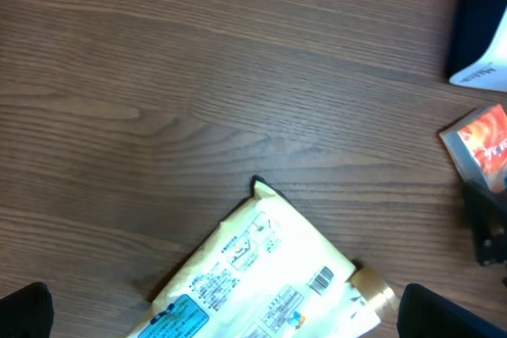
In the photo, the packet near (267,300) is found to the right of the gripper.
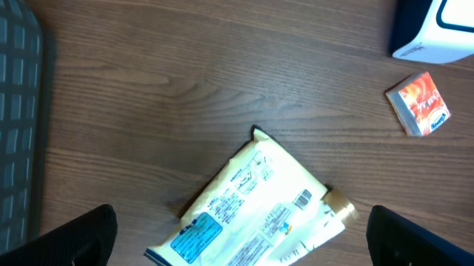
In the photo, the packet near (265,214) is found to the right of the gripper.
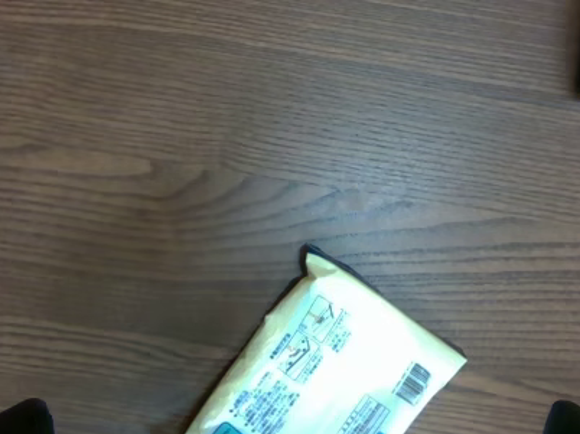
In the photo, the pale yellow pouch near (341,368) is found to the right of the gripper.
